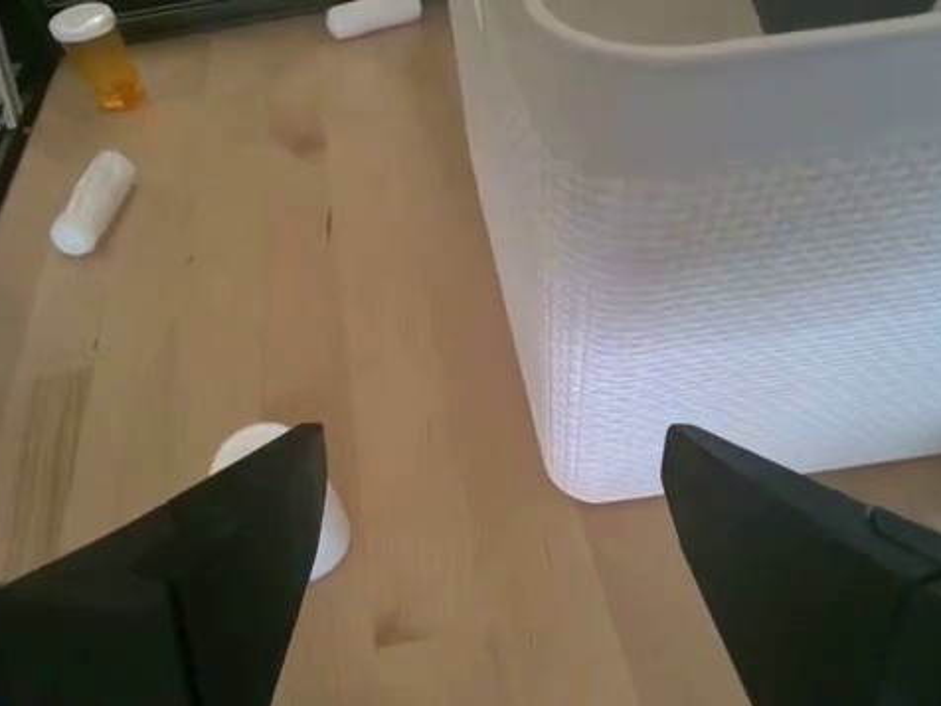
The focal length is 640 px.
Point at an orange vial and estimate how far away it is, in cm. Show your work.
Pixel: (119, 82)
Edge pixels: (79, 71), (123, 41)
Apparent size = sqrt((123 - 79)^2 + (71 - 41)^2) = 53 px
Physical size ≈ 4.1 cm
Distance = focal length * physical size / apparent size = 640 * 4.1 / 53 = 49.5 cm
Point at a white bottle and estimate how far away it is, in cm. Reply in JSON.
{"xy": [107, 180], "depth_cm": 42.1}
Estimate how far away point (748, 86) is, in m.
0.10
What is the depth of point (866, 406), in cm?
22.1
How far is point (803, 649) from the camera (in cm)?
7.2
